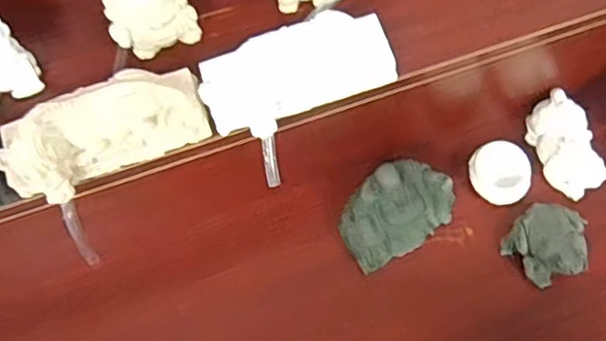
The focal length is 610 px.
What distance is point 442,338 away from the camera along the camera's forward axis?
667 millimetres

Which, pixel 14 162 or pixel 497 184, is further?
pixel 497 184

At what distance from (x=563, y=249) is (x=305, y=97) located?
317 mm

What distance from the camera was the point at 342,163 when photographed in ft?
2.43

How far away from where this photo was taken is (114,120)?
530 mm

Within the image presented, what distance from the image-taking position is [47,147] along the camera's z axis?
51.3 cm

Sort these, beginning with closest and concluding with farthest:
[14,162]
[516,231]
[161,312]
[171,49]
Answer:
[14,162] < [171,49] < [516,231] < [161,312]

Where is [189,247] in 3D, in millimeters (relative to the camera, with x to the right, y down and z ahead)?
(-133, 90, 761)

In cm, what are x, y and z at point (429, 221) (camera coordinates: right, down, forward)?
(14.5, 5.7, 69.4)

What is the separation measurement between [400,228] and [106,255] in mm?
355

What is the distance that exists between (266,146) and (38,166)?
179 millimetres

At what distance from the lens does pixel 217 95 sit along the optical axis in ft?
1.79

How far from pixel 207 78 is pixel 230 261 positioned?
27.0 cm

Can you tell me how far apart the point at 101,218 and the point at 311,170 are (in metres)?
0.26

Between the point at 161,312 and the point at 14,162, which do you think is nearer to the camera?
the point at 14,162

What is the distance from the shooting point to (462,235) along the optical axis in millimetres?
693

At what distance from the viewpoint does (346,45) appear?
549 mm

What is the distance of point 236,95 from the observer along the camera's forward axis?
540 millimetres

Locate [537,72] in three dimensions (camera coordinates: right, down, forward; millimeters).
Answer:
(283, -118, 712)

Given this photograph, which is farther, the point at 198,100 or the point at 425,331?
the point at 425,331

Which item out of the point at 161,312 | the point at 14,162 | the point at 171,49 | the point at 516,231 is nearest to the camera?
the point at 14,162

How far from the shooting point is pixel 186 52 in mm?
605

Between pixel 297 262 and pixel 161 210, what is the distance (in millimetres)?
181
